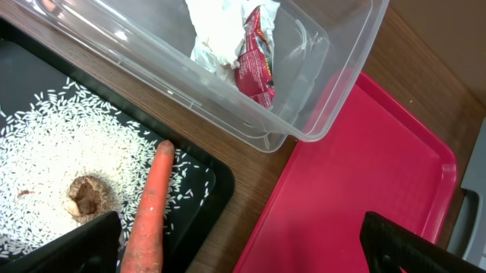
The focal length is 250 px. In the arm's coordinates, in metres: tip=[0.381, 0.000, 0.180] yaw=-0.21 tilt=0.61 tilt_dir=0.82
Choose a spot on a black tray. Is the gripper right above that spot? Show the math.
Black tray: at (36, 64)
Going straight down, the gripper lands at: (184, 176)
Offset right in the picture ~ -0.140 m
Offset up in the picture ~ 0.108 m
Picture right, in the arm's axes = (cos(yaw), sin(yaw)) = (cos(-0.21), sin(-0.21)) = (0.978, -0.208)
Picture up, in the arm's axes = (-sin(yaw), cos(yaw)) = (0.208, 0.978)
Move = offset right * picture right + offset up * picture up = -0.140 * (0.978, -0.208) + 0.108 * (0.208, 0.978) = (-0.114, 0.135) m
New position = tip + move = (0.381, 0.000) + (-0.114, 0.135) = (0.267, 0.135) m
Distance to move = sqrt((-0.114)**2 + 0.135**2) = 0.177 m
Lined up (within 0.02 m)? 0.177 >= 0.02, so no
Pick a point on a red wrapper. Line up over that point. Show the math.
Red wrapper: at (254, 76)
Going straight down, the gripper lands at: (184, 176)
Offset right in the picture ~ 0.061 m
Offset up in the picture ~ 0.103 m
Picture right, in the arm's axes = (cos(yaw), sin(yaw)) = (cos(-0.21), sin(-0.21)) = (0.978, -0.208)
Picture up, in the arm's axes = (-sin(yaw), cos(yaw)) = (0.208, 0.978)
Move = offset right * picture right + offset up * picture up = 0.061 * (0.978, -0.208) + 0.103 * (0.208, 0.978) = (0.081, 0.088) m
New position = tip + move = (0.381, 0.000) + (0.081, 0.088) = (0.462, 0.088) m
Distance to move = sqrt(0.081**2 + 0.088**2) = 0.120 m
Lined up already (within 0.02 m)? 0.120 >= 0.02, so no
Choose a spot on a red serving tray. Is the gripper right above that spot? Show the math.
Red serving tray: at (378, 167)
Going straight down, the gripper lands at: (184, 176)
Offset right in the picture ~ 0.286 m
Offset up in the picture ~ 0.005 m
Picture right, in the arm's axes = (cos(yaw), sin(yaw)) = (cos(-0.21), sin(-0.21)) = (0.978, -0.208)
Picture up, in the arm's axes = (-sin(yaw), cos(yaw)) = (0.208, 0.978)
Move = offset right * picture right + offset up * picture up = 0.286 * (0.978, -0.208) + 0.005 * (0.208, 0.978) = (0.281, -0.055) m
New position = tip + move = (0.381, 0.000) + (0.281, -0.055) = (0.662, -0.055) m
Distance to move = sqrt(0.281**2 + (-0.055)**2) = 0.286 m
Lined up (within 0.02 m)? 0.286 >= 0.02, so no
